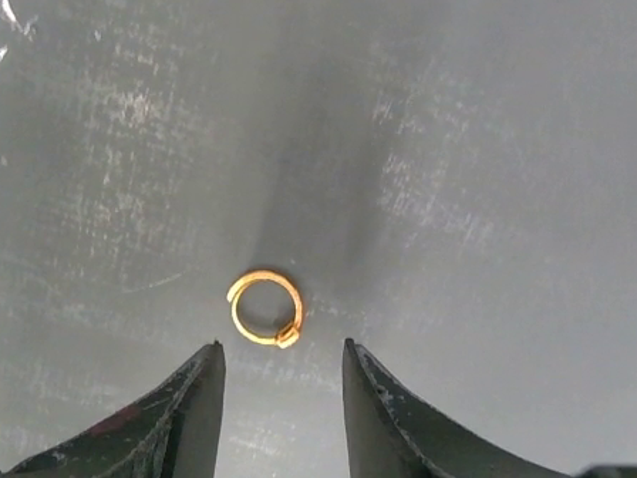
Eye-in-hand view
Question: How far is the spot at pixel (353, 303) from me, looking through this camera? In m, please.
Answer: In camera coordinates, the spot at pixel (353, 303) has a depth of 0.170 metres.

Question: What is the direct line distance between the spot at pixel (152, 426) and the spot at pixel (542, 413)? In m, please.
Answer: Taking depth into account, the spot at pixel (152, 426) and the spot at pixel (542, 413) are 0.147 metres apart.

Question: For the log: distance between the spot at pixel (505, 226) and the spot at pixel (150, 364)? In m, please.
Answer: The distance from the spot at pixel (505, 226) to the spot at pixel (150, 364) is 0.117 metres.

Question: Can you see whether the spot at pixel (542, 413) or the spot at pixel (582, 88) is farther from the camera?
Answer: Comparing how far the spot at pixel (542, 413) and the spot at pixel (582, 88) are from the camera, the farther is the spot at pixel (542, 413).

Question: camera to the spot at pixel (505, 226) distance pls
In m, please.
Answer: The depth of the spot at pixel (505, 226) is 0.164 metres.

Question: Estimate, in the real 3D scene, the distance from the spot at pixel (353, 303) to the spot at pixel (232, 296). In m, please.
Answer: The direct distance between the spot at pixel (353, 303) and the spot at pixel (232, 296) works out to 0.037 metres.

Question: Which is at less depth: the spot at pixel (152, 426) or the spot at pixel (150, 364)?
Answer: Between the spot at pixel (152, 426) and the spot at pixel (150, 364), the lens is nearest to the spot at pixel (152, 426).

